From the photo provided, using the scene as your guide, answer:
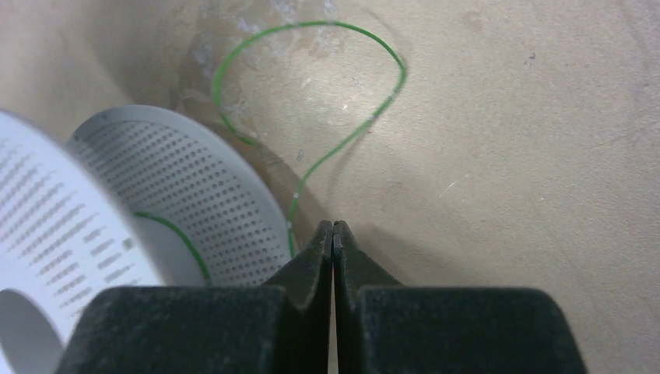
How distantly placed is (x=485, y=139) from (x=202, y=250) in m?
0.15

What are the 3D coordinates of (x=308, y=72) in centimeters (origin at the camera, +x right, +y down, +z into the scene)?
(-1.4, -5.9, 16.7)

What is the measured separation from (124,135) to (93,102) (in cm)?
9.3

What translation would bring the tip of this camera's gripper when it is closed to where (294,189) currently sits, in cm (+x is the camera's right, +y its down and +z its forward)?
(-2.0, -1.7, 2.5)

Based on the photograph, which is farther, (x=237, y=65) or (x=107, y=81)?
(x=107, y=81)

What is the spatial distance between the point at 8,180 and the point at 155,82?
4.68 inches

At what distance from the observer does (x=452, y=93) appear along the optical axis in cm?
14.0

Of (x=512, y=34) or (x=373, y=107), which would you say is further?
(x=373, y=107)

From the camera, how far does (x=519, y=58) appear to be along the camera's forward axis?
0.13 meters

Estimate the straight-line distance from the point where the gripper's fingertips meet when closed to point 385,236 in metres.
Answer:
0.03

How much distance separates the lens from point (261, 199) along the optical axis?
16.7 cm

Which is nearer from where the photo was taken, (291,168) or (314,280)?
(314,280)

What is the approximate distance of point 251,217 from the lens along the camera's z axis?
17.0cm

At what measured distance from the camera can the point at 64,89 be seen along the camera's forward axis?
255 millimetres

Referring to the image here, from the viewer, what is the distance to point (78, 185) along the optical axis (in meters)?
0.10

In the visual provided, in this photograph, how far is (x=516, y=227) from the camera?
0.13 meters

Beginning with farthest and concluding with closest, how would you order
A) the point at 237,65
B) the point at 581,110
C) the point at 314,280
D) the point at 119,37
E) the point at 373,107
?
1. the point at 119,37
2. the point at 237,65
3. the point at 373,107
4. the point at 581,110
5. the point at 314,280

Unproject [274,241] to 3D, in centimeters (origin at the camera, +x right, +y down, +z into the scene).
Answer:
(-3.1, 2.4, 17.0)

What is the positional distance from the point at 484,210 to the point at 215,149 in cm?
12.7

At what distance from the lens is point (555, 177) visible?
12.6 cm

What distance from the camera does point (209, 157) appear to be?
0.17 meters

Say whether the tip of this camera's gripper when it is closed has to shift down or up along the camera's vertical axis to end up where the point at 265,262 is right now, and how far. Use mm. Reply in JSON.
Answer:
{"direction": "down", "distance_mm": 20}

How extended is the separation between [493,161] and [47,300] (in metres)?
0.18

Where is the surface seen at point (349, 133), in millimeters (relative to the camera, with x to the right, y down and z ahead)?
(6, -28, 160)

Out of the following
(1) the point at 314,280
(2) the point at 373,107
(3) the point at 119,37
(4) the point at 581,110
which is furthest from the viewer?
(3) the point at 119,37

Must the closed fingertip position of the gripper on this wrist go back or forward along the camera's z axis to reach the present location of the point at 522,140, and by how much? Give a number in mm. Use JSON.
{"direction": "back", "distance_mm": 19}

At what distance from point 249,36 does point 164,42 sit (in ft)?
0.22
